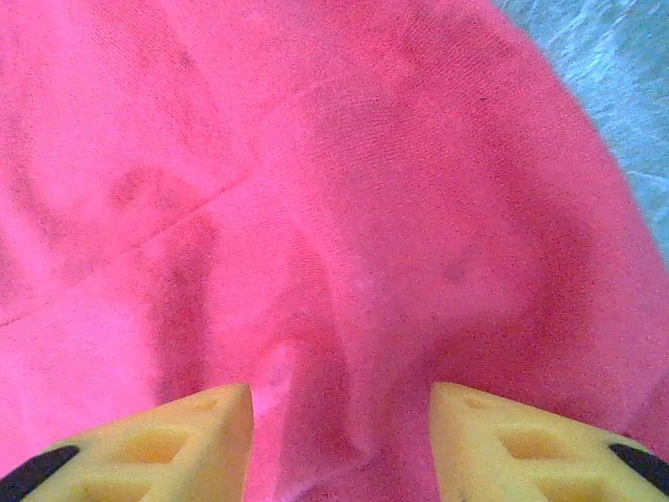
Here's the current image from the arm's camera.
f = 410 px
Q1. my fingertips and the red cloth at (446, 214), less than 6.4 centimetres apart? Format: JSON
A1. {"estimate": true}

